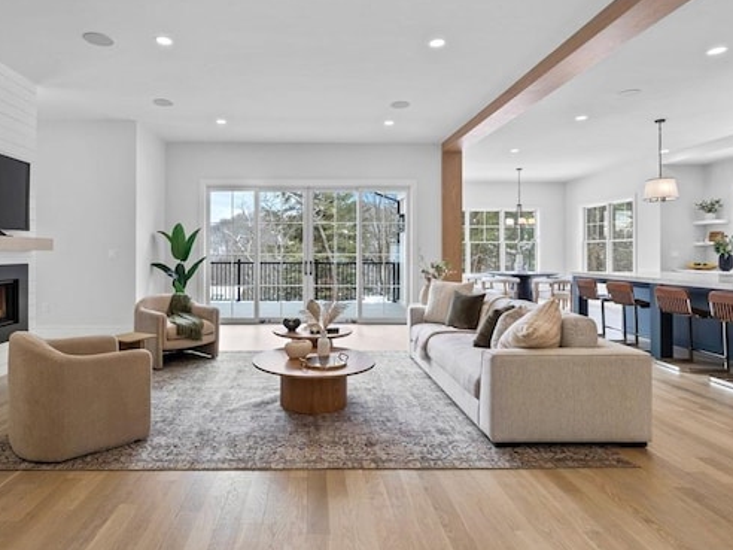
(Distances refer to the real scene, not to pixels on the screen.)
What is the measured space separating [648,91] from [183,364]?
572cm

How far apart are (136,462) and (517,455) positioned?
2180 mm

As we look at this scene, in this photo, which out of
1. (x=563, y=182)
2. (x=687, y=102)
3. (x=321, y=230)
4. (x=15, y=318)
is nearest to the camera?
(x=15, y=318)

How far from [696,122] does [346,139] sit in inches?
185

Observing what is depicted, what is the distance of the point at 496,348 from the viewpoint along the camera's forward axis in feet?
11.0

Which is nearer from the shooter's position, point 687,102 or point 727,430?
point 727,430

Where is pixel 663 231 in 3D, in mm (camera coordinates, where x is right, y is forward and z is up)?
(5282, 9180, 786)

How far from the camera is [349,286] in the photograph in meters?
7.85

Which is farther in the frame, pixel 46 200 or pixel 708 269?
pixel 708 269

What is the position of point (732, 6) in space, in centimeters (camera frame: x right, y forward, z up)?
(253, 357, 187)

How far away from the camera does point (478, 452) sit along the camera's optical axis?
2.95 m

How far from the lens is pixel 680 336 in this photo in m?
5.98

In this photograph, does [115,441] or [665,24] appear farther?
[665,24]

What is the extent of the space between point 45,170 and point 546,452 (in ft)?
21.4

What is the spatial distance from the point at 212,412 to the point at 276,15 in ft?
9.69

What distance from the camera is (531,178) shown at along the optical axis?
36.8ft

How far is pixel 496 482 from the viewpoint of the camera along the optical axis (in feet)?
8.55

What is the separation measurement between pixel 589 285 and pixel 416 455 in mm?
4590

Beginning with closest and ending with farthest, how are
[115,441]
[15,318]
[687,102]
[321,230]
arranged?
[115,441], [15,318], [687,102], [321,230]

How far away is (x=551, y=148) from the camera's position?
8.28 metres

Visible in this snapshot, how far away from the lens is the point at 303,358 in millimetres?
3548

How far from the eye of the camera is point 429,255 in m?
7.76

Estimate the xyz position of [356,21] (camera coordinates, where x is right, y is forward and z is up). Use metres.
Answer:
(-0.08, 3.63, 1.92)
